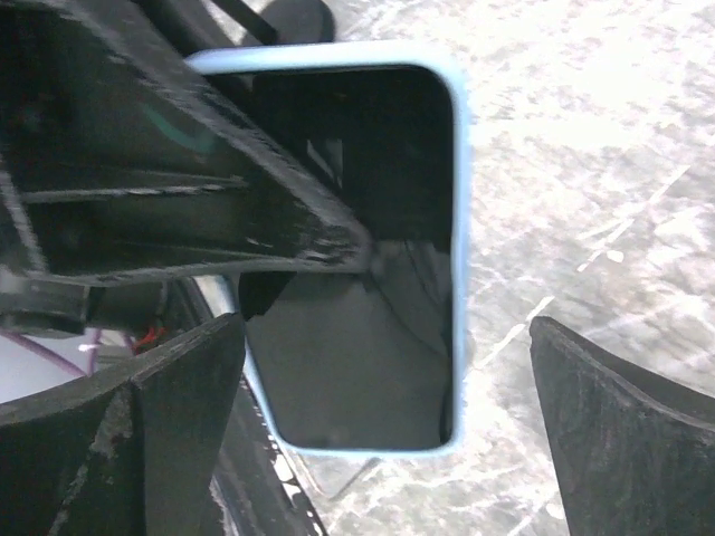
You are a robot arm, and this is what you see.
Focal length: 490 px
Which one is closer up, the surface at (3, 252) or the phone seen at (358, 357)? The surface at (3, 252) sits closer.
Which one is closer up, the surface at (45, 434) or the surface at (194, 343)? The surface at (45, 434) sits closer.
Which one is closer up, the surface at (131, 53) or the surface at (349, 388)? The surface at (131, 53) sits closer.
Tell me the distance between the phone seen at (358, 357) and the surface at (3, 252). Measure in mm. roughly 97 millimeters
